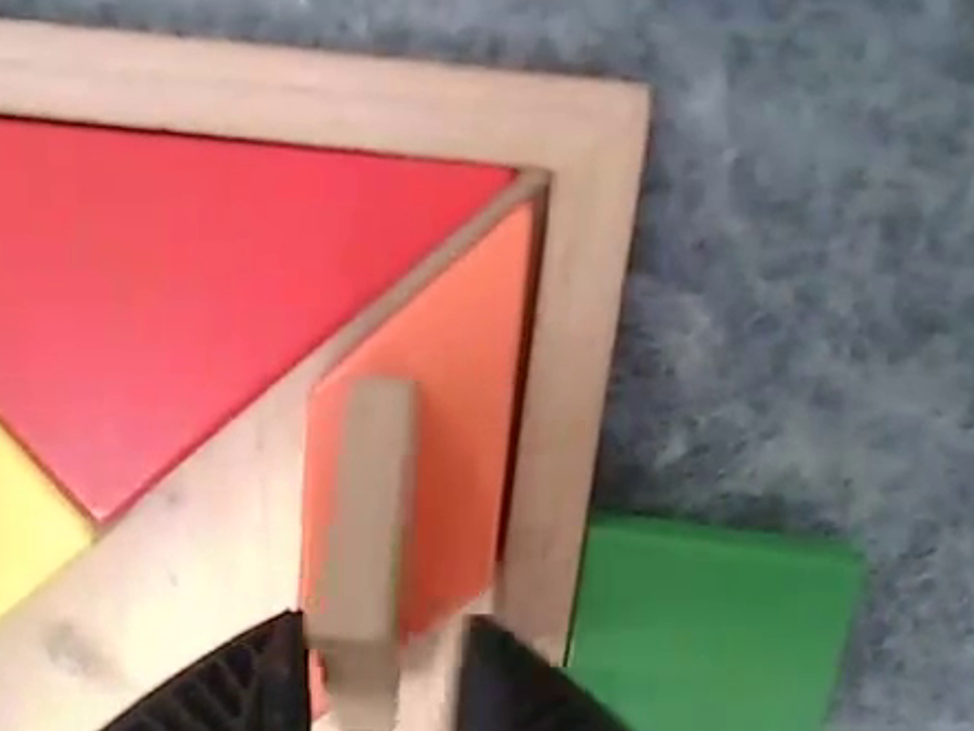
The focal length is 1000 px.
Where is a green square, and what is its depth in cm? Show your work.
Location: (716, 652)
Endpoints: (576, 631), (837, 677)
Span in pixels = √((837 - 576)² + (677 - 631)²) = 265 px
Real span ≈ 3.3 cm
Depth = focal length · real span / span in pixels = 1000 · 3.3 / 265 = 12.5 cm
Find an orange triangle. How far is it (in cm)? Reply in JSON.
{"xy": [462, 383], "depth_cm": 12.3}
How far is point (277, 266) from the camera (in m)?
0.121
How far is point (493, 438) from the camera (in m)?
0.124
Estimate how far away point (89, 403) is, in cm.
12.7
